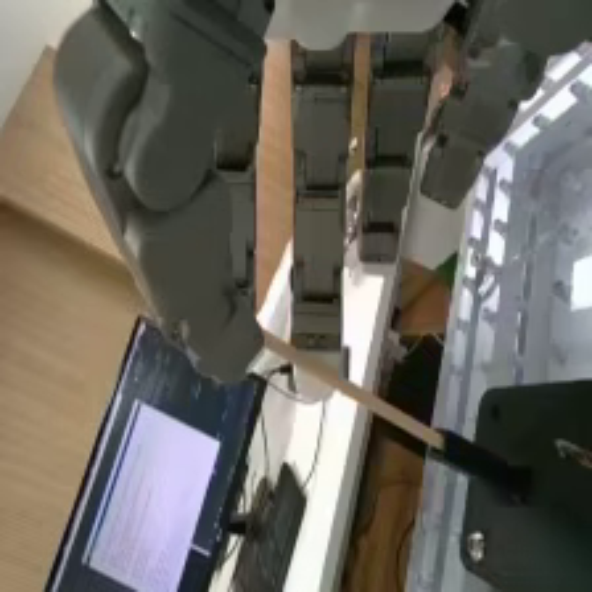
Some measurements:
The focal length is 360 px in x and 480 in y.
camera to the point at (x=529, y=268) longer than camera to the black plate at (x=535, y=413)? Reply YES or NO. YES.
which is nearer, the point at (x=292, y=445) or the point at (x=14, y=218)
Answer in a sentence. Depth-wise, of the point at (x=292, y=445) and the point at (x=14, y=218), the nearer is the point at (x=292, y=445).
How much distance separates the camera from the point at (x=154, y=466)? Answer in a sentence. The distance from the camera to the point at (x=154, y=466) is 2.6ft.
